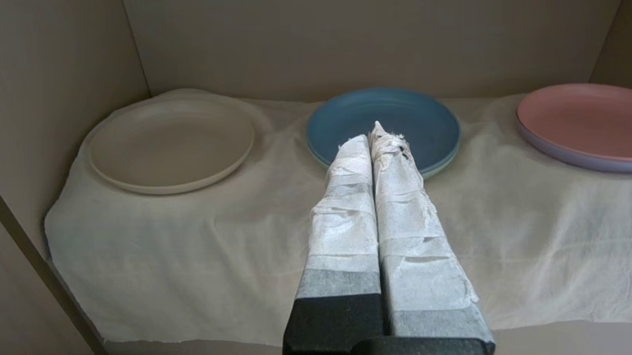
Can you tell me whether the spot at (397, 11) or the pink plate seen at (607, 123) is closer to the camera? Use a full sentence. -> Of the spot at (397, 11) and the pink plate seen at (607, 123), the one in front from the camera's view is the pink plate seen at (607, 123).
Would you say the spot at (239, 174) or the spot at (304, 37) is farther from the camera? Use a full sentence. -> Ranking the spot at (239, 174) and the spot at (304, 37) by depth, the farther comes out as the spot at (304, 37).
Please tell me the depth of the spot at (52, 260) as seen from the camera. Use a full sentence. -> The estimated depth of the spot at (52, 260) from the camera is 0.451 m.
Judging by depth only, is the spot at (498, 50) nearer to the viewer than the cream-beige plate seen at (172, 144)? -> no
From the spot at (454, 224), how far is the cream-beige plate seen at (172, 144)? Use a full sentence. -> The distance separating the spot at (454, 224) and the cream-beige plate seen at (172, 144) is roughly 0.377 m.
